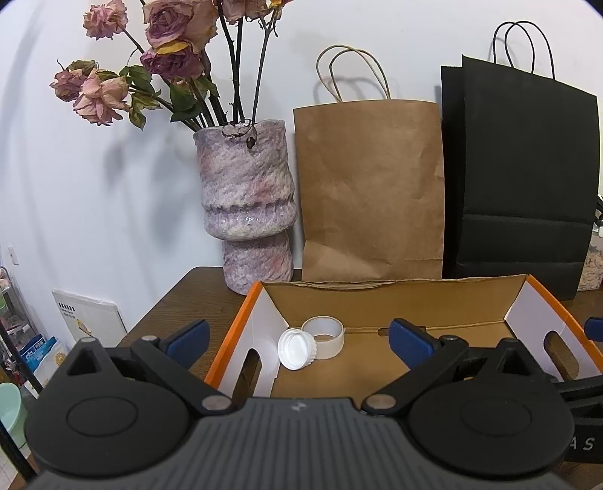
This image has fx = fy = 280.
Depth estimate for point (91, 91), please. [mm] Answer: 206 mm
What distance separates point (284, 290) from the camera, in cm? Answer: 30.3 cm
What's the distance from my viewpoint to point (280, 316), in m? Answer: 0.313 m
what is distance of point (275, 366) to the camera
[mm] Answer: 262 mm
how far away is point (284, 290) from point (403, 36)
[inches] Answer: 15.8 in
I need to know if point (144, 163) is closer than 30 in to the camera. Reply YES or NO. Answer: YES
